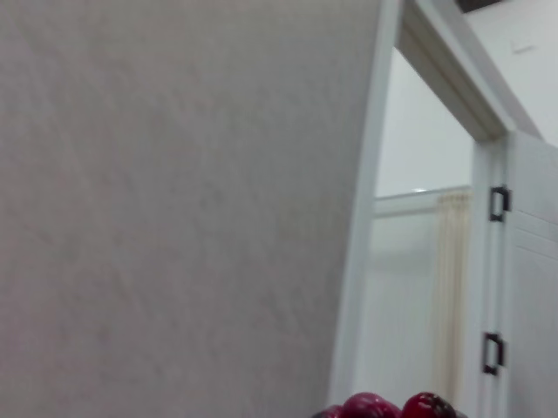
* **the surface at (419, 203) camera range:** 240 cm
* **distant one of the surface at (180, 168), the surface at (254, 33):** The surface at (254, 33)
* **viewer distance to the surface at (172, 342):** 67 cm
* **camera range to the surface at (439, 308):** 202 cm
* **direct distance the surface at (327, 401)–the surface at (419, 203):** 166 cm
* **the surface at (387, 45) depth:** 115 cm
